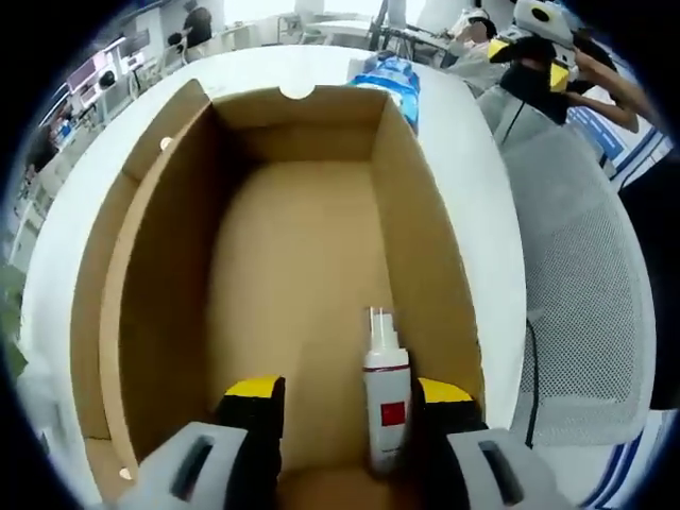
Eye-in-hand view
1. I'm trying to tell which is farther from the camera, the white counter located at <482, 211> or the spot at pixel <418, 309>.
The white counter located at <482, 211>, I'd say.
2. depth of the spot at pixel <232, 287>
156 mm.
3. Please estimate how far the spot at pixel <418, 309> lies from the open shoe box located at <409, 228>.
51 mm
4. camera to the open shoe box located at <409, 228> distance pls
138 mm.
